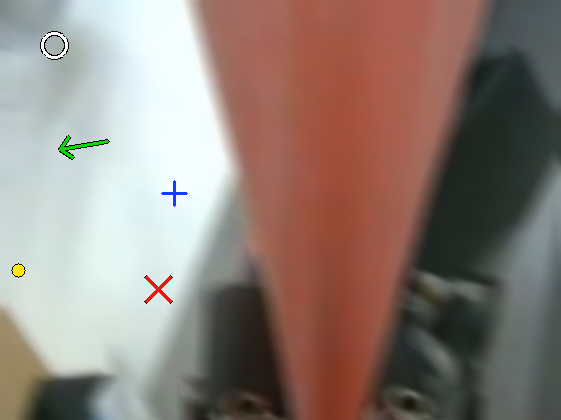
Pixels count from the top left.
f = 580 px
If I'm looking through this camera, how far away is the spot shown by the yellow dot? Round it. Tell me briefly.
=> It's roughly 39 inches from the lens.
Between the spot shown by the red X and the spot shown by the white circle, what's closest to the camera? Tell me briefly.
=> Going with the spot shown by the red X.
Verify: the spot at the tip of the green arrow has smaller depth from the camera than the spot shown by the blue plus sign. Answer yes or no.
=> No.
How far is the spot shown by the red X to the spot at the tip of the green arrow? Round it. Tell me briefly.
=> Looks like 11 inches.
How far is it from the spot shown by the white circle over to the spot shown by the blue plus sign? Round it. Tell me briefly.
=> Roughly 13 inches in a straight line.
